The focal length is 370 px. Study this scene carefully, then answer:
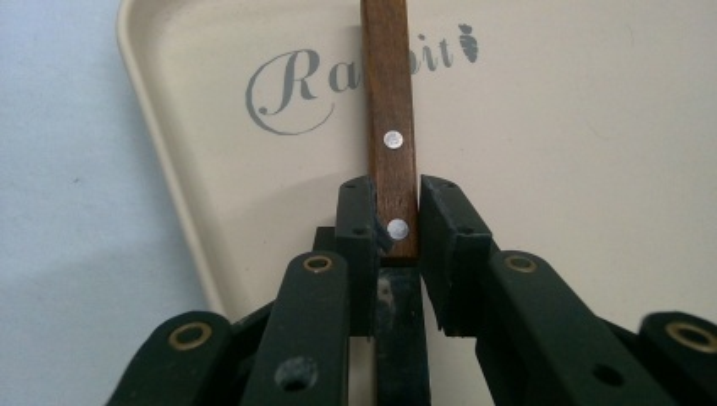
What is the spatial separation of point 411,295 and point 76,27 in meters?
0.13

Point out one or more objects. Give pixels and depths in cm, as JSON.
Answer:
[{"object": "wooden handle", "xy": [389, 127], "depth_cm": 10.1}]

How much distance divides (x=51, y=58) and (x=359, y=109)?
0.10 m

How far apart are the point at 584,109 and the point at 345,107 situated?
106 millimetres

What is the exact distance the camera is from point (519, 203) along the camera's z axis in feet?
0.43

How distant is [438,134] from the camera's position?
134 millimetres

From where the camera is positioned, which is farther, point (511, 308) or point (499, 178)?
point (499, 178)

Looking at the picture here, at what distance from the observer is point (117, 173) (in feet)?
0.34

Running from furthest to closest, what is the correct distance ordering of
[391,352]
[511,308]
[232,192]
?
1. [232,192]
2. [391,352]
3. [511,308]

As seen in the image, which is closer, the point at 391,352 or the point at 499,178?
the point at 391,352

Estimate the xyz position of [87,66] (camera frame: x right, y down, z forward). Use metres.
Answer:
(-0.084, -0.042, 0.113)

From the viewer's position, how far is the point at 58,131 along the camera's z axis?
10.4 cm

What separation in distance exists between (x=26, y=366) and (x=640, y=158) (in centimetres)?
21.6

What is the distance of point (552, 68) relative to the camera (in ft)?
0.53

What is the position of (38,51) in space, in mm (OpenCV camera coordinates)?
(-97, -46, 111)

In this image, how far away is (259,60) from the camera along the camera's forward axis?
0.12 metres

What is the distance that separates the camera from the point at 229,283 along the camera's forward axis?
100 millimetres

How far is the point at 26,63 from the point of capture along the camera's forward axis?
109 mm
